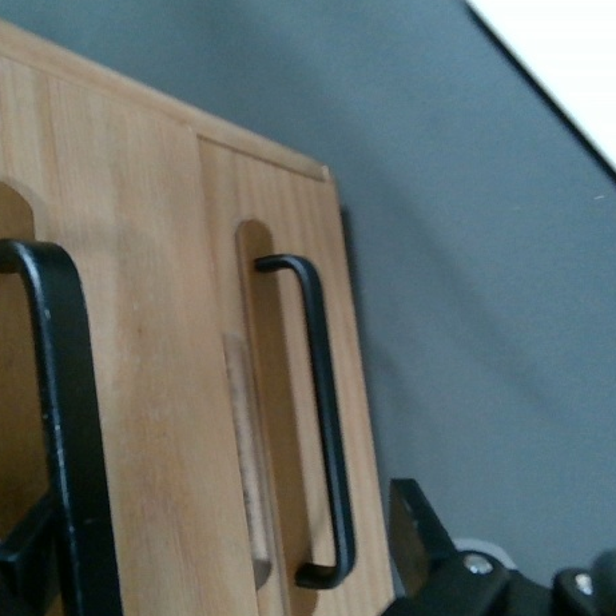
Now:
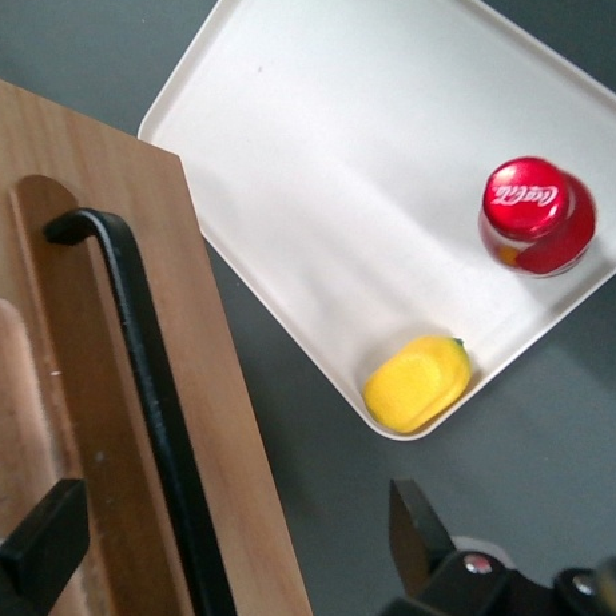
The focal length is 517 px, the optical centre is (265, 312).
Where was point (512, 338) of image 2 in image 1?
out of view
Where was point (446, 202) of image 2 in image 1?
out of view
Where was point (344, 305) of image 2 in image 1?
out of view
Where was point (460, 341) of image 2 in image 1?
out of view
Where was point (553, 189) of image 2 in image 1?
out of view
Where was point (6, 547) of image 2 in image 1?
on the gripper
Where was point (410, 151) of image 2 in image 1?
out of view
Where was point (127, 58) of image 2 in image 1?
out of view
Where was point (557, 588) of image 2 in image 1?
on the gripper
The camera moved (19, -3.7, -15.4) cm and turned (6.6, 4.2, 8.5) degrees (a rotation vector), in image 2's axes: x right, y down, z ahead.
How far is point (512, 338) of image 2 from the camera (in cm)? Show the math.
Match in image 1: out of view, so can't triangulate
Estimated depth ≈ 36.4 cm
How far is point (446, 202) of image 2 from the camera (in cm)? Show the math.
Match in image 1: out of view, so can't triangulate
Estimated depth ≈ 38.2 cm
